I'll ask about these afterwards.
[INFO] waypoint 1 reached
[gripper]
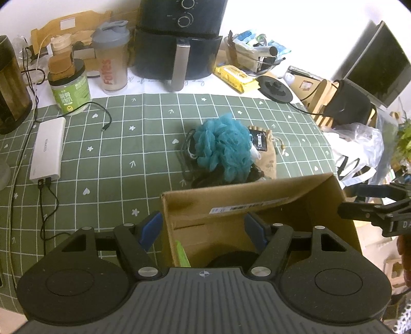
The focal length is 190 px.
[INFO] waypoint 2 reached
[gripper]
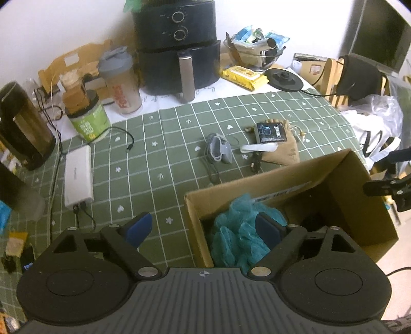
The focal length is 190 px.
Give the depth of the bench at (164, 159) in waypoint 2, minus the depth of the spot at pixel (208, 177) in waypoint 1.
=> 8.9 centimeters.
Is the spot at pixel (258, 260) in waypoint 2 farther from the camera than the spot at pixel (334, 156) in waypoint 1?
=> No.
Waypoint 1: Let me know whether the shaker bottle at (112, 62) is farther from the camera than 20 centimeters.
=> Yes.
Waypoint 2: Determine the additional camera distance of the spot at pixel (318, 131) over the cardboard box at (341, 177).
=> 21.7 centimeters.
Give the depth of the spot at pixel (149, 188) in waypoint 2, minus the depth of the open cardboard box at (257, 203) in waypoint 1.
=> 13.2 centimeters.
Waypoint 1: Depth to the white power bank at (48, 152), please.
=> 30.9 centimeters.
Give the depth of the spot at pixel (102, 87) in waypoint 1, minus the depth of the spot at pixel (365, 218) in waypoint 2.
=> 24.2 centimeters.
